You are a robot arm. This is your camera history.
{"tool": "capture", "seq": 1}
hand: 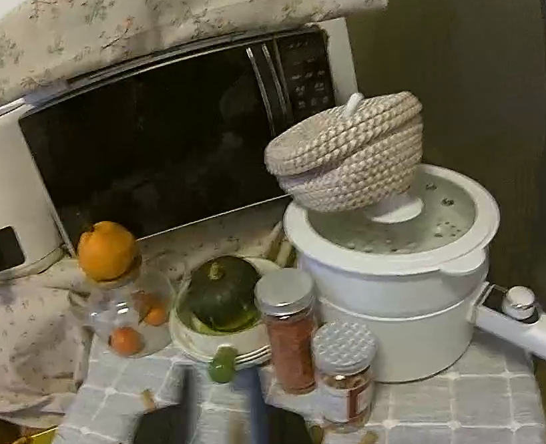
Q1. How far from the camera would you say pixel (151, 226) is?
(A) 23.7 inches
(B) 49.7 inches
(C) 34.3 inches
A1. (A) 23.7 inches

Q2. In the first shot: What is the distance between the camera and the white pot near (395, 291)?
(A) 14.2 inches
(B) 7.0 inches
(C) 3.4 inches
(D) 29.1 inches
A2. (A) 14.2 inches

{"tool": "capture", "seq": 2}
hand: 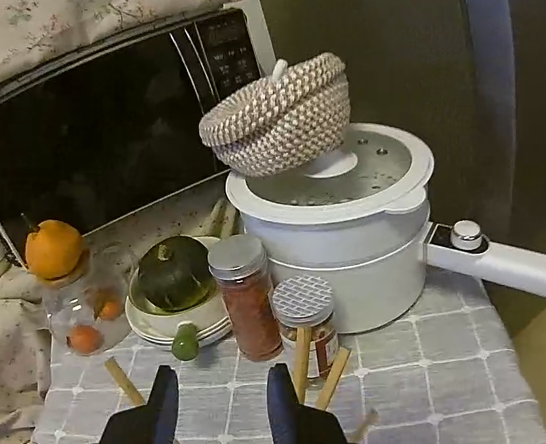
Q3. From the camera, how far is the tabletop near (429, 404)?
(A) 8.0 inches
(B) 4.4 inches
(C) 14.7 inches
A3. (C) 14.7 inches

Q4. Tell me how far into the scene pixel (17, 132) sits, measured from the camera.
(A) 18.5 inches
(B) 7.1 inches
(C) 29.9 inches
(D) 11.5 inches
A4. (A) 18.5 inches

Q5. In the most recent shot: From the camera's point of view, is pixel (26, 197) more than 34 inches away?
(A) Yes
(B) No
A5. (B) No

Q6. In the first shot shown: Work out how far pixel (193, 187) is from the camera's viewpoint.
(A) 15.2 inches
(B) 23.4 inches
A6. (B) 23.4 inches

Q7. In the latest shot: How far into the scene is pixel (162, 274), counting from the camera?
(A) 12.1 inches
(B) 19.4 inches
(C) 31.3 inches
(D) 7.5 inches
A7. (B) 19.4 inches

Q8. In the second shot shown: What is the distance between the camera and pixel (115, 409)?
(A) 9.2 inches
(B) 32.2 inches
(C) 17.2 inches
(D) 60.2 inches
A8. (C) 17.2 inches

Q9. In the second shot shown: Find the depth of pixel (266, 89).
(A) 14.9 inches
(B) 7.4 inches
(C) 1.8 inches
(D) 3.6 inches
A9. (A) 14.9 inches

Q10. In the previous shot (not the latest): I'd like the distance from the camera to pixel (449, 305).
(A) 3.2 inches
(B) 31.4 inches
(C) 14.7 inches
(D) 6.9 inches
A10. (C) 14.7 inches

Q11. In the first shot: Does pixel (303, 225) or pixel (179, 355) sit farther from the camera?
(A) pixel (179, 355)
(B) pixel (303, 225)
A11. (A) pixel (179, 355)

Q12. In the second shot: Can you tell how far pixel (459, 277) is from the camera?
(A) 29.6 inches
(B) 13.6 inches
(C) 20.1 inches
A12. (C) 20.1 inches

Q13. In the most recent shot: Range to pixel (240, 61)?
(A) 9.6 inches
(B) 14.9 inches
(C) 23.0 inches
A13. (C) 23.0 inches

